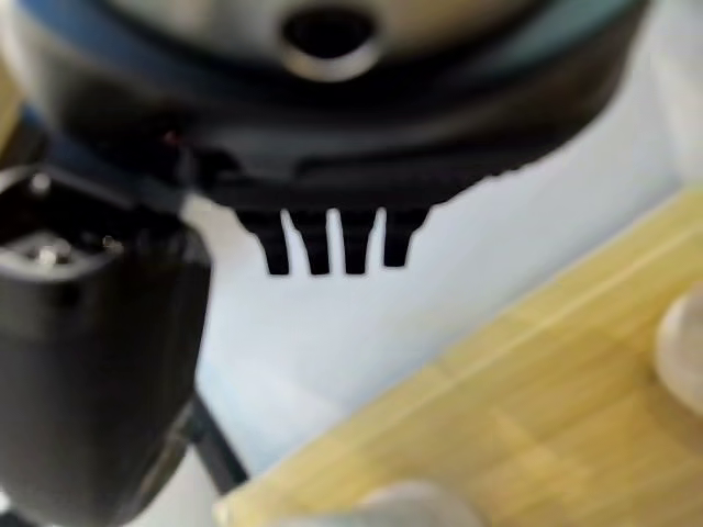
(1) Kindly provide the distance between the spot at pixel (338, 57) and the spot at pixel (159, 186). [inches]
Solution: 1.7 in.
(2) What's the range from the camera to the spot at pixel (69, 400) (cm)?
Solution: 6.6 cm.
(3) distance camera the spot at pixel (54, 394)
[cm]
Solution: 6.5 cm.
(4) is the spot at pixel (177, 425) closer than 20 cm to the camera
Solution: Yep.
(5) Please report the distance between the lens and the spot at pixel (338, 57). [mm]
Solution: 43 mm.
